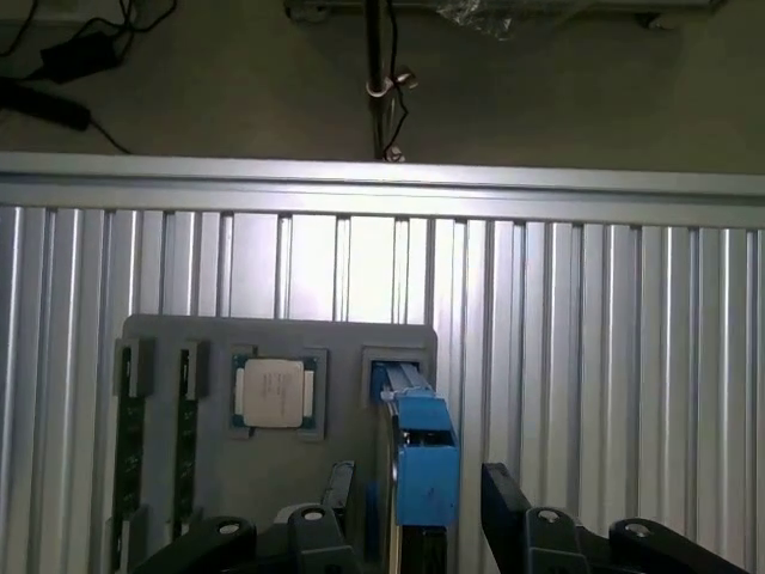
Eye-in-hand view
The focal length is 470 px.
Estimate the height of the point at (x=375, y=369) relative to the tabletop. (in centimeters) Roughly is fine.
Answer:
3 centimeters
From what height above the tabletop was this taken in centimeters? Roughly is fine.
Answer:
31 centimeters
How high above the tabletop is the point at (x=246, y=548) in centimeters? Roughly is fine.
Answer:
22 centimeters
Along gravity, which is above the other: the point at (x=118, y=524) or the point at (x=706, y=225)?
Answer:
the point at (x=118, y=524)
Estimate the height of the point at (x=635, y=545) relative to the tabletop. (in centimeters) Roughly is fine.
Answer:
22 centimeters
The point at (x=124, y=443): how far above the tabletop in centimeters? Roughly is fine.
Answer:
2 centimeters
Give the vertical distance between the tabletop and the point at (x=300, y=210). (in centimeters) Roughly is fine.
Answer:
0 centimeters
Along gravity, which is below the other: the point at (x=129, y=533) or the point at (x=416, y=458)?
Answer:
the point at (x=129, y=533)
